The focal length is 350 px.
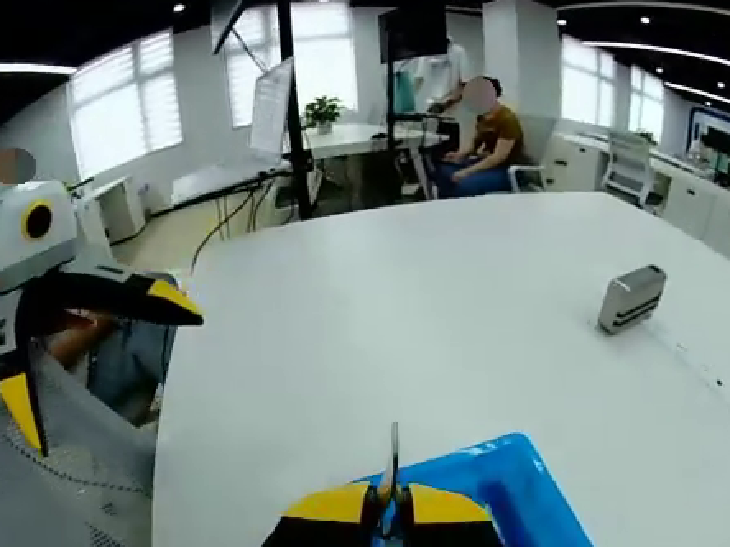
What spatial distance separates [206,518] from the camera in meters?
0.189

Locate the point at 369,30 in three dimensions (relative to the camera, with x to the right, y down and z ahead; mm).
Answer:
(2, -3050, 3553)

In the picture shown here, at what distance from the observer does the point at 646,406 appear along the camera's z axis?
0.770 ft

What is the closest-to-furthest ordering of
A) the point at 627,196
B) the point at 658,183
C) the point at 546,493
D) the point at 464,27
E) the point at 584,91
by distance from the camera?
1. the point at 546,493
2. the point at 658,183
3. the point at 627,196
4. the point at 464,27
5. the point at 584,91

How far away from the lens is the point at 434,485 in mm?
184

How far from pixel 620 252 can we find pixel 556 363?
39.3 centimetres

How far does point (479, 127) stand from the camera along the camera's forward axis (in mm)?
1951

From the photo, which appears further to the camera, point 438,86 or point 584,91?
point 584,91

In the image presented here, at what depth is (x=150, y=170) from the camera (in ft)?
11.645

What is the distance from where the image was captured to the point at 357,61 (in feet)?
12.203

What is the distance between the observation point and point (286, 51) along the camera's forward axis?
706 mm

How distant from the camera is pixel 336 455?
0.240m

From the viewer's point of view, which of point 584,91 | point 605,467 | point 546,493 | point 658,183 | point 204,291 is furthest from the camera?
point 584,91

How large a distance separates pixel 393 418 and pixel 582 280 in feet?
1.197

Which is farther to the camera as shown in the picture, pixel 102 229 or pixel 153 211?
pixel 153 211

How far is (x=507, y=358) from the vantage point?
12.56 inches

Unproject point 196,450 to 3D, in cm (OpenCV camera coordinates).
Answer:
(-14.8, 14.7, 24.4)

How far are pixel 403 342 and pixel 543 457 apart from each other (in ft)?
0.604

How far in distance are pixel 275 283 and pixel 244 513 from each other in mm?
337

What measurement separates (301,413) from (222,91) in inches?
166.36

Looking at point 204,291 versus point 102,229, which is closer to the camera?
point 204,291

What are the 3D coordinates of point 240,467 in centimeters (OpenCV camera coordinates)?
(-10.2, 15.0, 23.2)

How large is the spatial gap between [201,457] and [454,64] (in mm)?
2668
